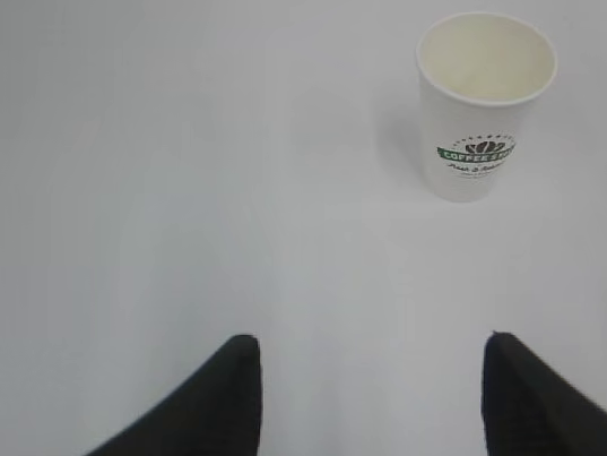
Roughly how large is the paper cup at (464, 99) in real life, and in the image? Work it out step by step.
Actual span ~ 12.3 cm
Edge pixels: (425, 173), (509, 17)
Apparent span = sqrt((509 - 425)**2 + (173 - 17)**2) = 177 px
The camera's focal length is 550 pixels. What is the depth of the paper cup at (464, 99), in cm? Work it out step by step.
Distance from the camera = focal length * actual span / apparent span = 550 * 12.3 / 177 = 38.2 cm
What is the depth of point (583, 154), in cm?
46.1
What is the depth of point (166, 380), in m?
0.357
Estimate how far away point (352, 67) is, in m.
0.519
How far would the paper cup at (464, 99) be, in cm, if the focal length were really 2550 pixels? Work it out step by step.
Distance from the camera = focal length * actual span / apparent span = 2550 * 12.3 / 177 = 177.2 cm
